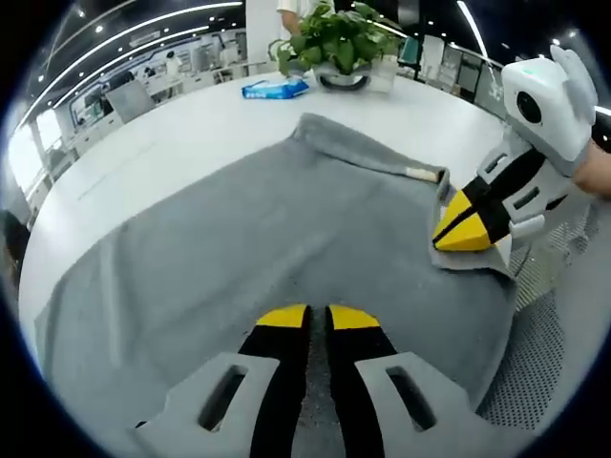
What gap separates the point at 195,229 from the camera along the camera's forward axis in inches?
6.32

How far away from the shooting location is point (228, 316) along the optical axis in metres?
0.11

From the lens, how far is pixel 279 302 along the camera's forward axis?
12.3cm

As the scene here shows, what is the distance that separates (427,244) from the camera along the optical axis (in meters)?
0.15

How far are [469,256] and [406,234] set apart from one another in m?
0.07

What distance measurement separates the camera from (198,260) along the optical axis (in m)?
0.14

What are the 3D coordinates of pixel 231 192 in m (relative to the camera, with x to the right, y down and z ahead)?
(-0.083, -0.031, 0.193)

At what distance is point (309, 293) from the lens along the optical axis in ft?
0.42

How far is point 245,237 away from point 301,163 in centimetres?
11.3

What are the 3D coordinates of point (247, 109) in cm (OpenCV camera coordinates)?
(-14.7, -25.5, 38.7)

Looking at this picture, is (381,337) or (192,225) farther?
(192,225)

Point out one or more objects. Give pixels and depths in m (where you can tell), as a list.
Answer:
- blue packet (275,89): 0.419 m
- potted plant (336,43)
- grey towel (258,229): 0.162 m
- white table (181,124): 0.365 m

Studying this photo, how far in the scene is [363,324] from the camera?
0.282 ft

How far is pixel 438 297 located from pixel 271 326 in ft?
0.39

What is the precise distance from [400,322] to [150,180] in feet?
1.09

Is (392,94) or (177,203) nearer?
(177,203)

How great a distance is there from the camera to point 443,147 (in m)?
0.29

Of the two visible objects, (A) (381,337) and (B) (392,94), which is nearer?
(A) (381,337)
